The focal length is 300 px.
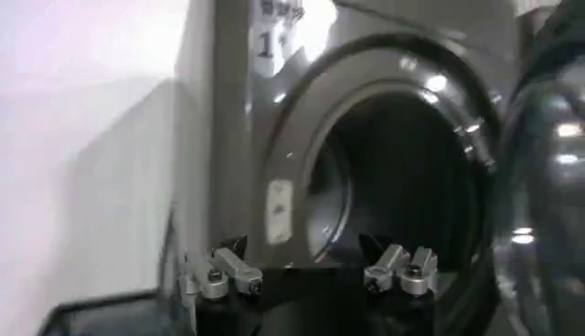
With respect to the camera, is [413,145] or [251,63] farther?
[413,145]

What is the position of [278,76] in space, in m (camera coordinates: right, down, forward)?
(-0.016, -0.125, 0.408)

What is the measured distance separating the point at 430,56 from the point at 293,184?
13.96 inches

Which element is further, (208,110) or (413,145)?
(413,145)

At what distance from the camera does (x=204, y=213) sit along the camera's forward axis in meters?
0.414

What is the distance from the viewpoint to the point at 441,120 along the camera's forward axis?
57.5cm

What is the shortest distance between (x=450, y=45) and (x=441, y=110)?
12.7 cm

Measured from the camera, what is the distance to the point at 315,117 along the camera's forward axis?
44.0 centimetres

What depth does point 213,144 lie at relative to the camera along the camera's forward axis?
39.8cm

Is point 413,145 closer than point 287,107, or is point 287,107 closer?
point 287,107

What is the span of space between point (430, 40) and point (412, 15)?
2.29 inches

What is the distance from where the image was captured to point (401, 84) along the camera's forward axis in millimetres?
522

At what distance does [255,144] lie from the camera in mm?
400

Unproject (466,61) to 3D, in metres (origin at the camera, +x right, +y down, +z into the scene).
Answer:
(0.350, -0.212, 0.595)

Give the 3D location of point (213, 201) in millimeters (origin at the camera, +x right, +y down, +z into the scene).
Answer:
(-102, 44, 400)

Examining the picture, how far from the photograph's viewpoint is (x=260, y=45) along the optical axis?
0.396 m

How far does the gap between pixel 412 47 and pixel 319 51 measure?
200 mm

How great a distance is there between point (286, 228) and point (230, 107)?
184 mm

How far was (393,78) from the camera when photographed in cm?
51.1

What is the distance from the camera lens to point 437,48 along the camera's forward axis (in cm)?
54.8

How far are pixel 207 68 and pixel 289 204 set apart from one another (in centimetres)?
21.9
